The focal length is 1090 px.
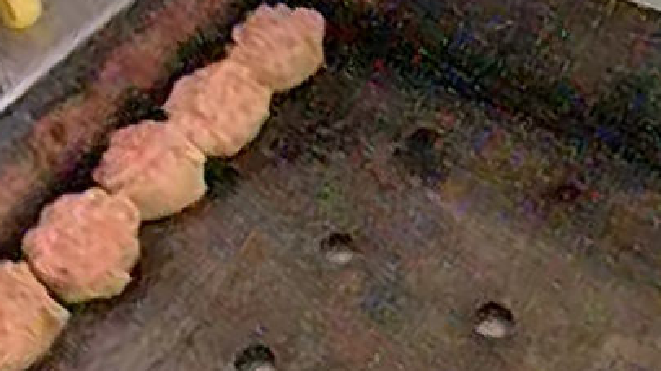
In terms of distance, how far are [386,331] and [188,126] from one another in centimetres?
12.4

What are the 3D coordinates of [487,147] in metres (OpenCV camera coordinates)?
(0.068, -0.016, 0.476)

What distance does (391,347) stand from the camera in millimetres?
430

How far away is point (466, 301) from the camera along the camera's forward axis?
44.0 cm

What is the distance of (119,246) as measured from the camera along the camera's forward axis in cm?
43.4

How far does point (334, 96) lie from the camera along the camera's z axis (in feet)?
1.63

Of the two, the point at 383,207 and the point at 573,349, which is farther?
the point at 383,207

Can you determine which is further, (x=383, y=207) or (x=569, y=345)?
(x=383, y=207)

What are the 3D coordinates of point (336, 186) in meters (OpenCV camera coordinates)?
(0.002, 0.000, 0.478)

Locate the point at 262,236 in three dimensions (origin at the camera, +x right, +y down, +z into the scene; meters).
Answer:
(-0.028, 0.022, 0.460)

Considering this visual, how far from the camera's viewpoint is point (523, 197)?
461 mm

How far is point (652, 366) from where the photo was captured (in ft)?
1.35

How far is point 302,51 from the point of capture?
1.653 feet

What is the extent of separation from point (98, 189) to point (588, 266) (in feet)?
0.66

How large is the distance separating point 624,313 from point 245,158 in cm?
17.1

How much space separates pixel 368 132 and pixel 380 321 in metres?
0.09

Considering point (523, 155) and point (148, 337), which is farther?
point (523, 155)

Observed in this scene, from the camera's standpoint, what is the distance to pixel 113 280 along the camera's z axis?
43.1 centimetres

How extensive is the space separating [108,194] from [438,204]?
0.14m

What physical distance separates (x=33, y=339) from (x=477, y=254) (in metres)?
0.18

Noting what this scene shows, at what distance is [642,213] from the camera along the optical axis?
445mm
